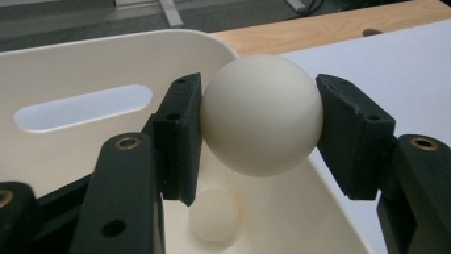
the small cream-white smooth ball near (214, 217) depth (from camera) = 9.8 in.
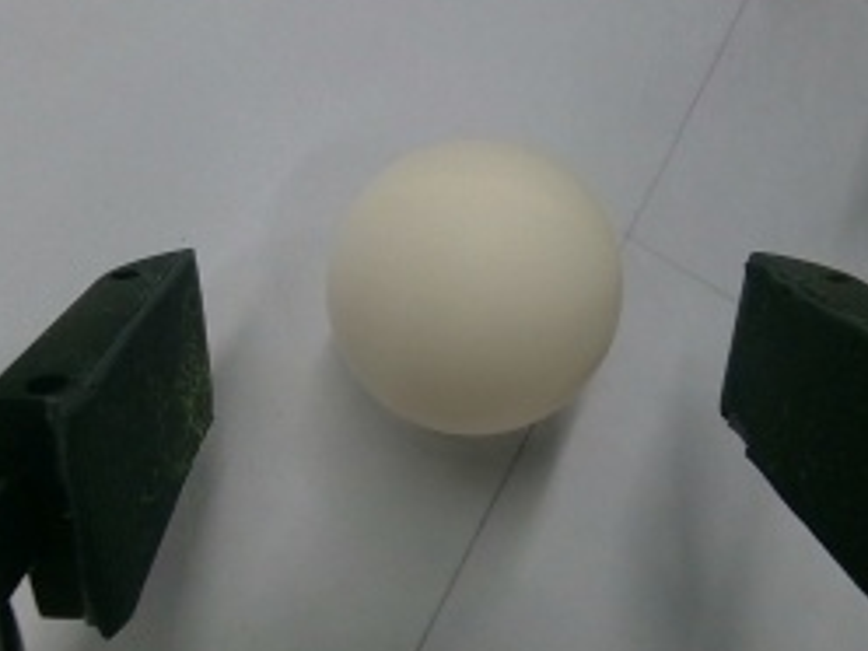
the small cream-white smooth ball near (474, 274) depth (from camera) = 3.5 in.
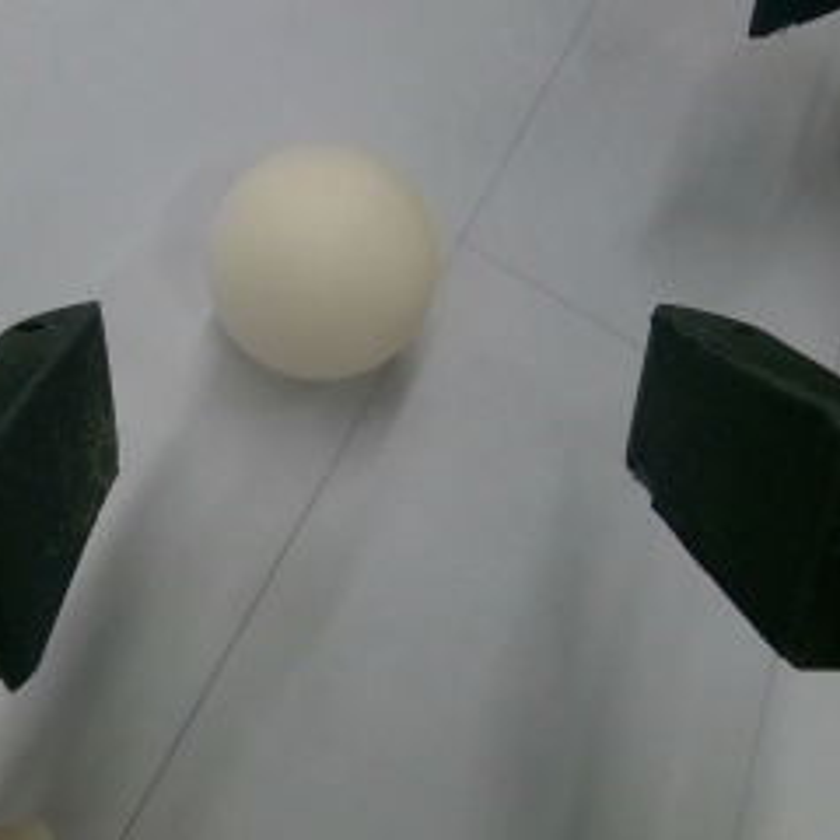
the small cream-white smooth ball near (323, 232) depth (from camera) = 4.6 in.
